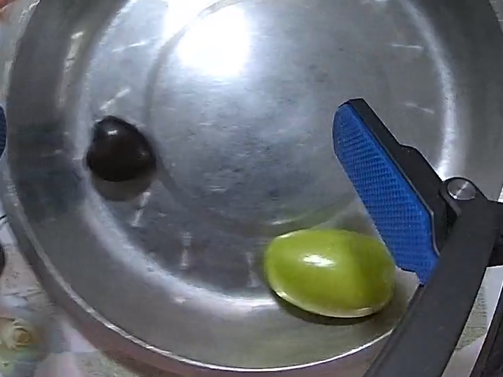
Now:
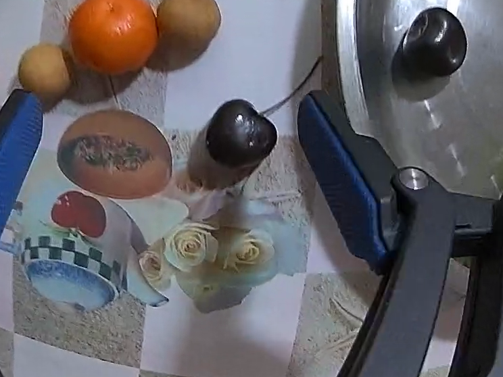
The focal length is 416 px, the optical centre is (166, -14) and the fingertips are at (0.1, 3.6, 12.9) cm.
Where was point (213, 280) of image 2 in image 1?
[7, 358]
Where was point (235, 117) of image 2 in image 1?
out of view
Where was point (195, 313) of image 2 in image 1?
out of view
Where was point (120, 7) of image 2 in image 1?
out of view
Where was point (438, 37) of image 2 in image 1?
[103, 148]
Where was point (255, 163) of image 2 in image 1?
out of view
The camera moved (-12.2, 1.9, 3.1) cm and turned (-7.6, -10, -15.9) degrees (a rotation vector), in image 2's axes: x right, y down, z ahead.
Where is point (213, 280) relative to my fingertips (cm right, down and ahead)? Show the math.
Match in image 1: (7, 358)
Lens distortion: too large to triangulate
Depth ≈ 14.5 cm
Right of the camera ≈ 2.1 cm
Down from the camera ≈ 12.6 cm
From the fingertips = (right, down, depth) − fingertips = (2.1, 12.6, 14.5) − (0.1, 3.6, 12.9) = (2.0, 9.0, 1.6) cm
Between the fingers? no
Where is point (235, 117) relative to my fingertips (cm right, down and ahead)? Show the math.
Match in image 1: out of view, so can't triangulate
Depth ≈ 15.2 cm
Right of the camera ≈ 2.7 cm
Down from the camera ≈ 5.0 cm
From the fingertips = (right, down, depth) − fingertips = (2.7, 5.0, 15.2) − (0.1, 3.6, 12.9) = (2.6, 1.4, 2.3) cm
Between the fingers? no
